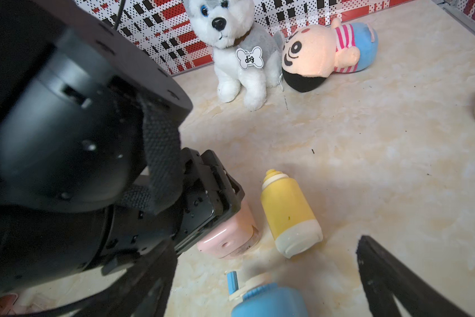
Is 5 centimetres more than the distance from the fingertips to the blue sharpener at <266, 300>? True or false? false
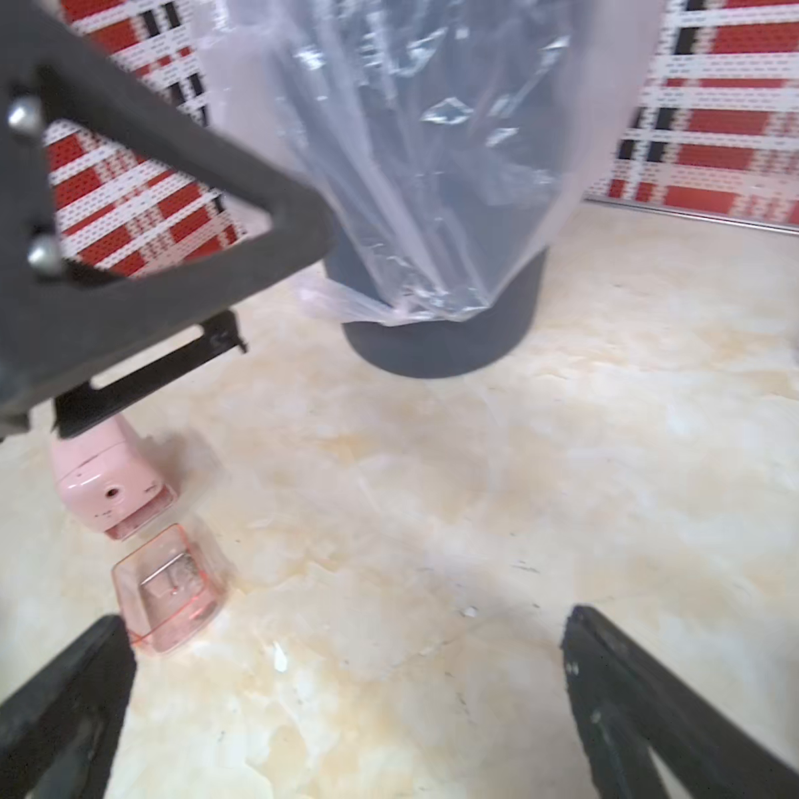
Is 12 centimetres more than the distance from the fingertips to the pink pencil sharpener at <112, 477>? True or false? false
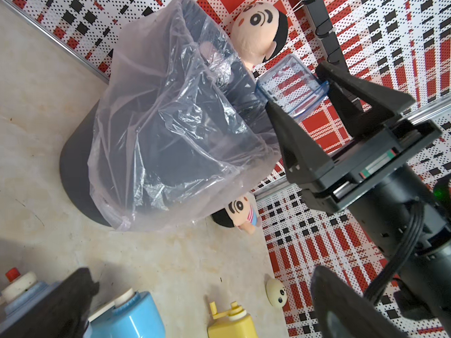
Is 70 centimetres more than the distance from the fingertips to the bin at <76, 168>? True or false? true
